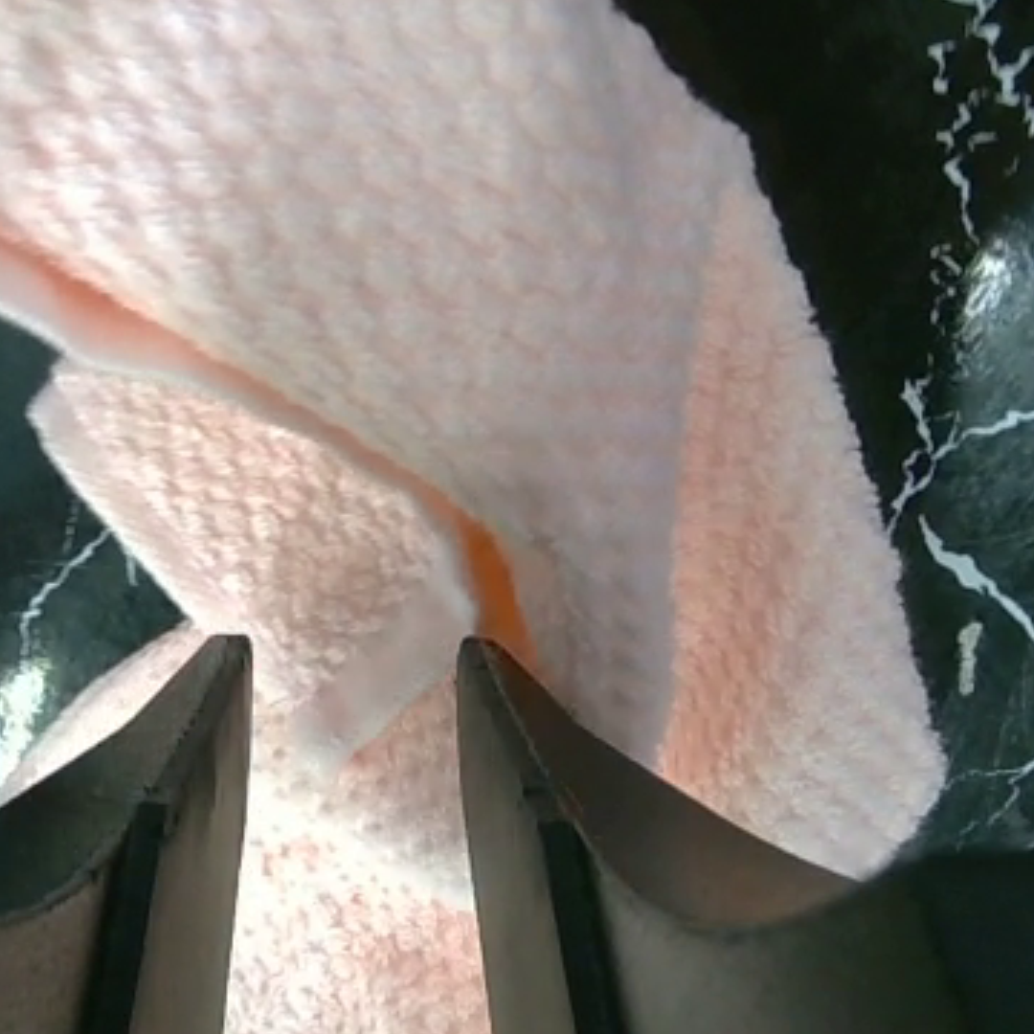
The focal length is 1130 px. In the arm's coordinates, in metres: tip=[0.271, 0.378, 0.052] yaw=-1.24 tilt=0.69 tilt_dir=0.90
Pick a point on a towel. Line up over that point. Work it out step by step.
Towel: at (297, 165)
Where the gripper would land: (394, 627)
Gap right in the image ≈ 0.000 m
Gap up in the image ≈ 0.064 m
Image right, in the arm's axes = (cos(yaw), sin(yaw)) = (cos(-1.24), sin(-1.24)) = (0.325, -0.946)
Image up, in the arm's axes = (-sin(yaw), cos(yaw)) = (0.946, 0.325)
Move = gap right · image right + gap up · image up = 0.000 · (0.325, -0.946) + 0.064 · (0.946, 0.325) = (0.061, 0.021) m
New position = tip + move = (0.271, 0.378) + (0.061, 0.021) = (0.332, 0.399) m
Distance to move = √(0.061² + 0.021²) = 0.065 m
Lined up already (within 0.02 m)? 0.065 ≥ 0.02, so no
